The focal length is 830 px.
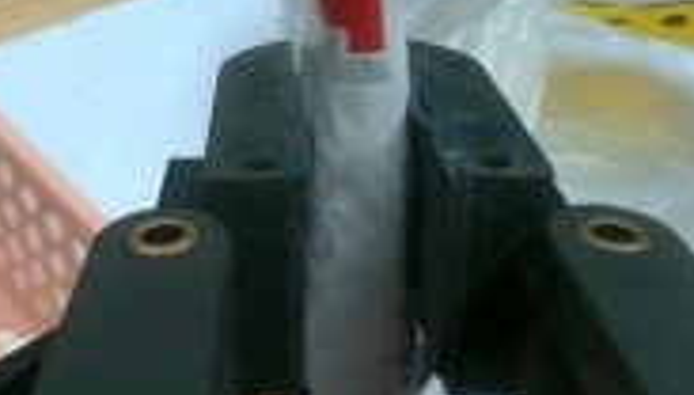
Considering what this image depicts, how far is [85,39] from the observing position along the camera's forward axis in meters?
0.433

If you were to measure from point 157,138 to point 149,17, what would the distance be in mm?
111

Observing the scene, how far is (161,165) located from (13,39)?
13.3cm

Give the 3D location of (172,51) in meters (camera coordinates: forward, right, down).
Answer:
(0.432, -0.093, -0.078)

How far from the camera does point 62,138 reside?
37.1 centimetres

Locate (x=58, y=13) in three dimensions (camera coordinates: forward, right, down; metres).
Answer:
(0.464, -0.167, -0.107)

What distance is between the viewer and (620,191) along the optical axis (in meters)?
0.379

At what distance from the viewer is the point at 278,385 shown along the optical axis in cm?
8.9

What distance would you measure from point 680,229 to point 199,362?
0.340 metres

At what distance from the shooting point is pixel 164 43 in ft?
1.437

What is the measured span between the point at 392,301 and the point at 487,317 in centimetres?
1.6

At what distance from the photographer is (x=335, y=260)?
9.2 cm

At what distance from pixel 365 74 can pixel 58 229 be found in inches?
6.96

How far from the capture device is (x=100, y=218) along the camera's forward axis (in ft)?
0.729

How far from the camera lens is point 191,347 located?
0.207 feet

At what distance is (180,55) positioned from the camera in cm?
43.1

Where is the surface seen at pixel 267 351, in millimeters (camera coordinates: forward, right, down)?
(87, -9, 16)
